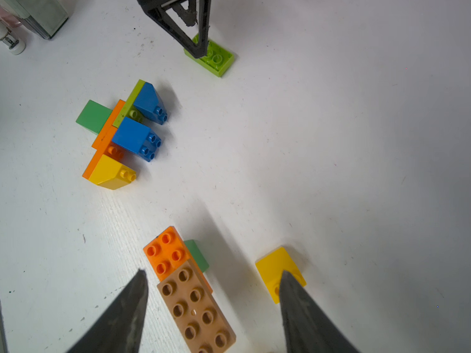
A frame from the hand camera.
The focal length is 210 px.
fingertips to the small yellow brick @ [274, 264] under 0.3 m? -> Yes
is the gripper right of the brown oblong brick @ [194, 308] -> Yes
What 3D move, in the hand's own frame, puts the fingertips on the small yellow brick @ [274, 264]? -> Right 60 mm, then down 78 mm, then forward 74 mm
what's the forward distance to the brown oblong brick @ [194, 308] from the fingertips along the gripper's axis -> 36 mm
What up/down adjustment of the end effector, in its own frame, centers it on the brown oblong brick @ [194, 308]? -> Down 77 mm
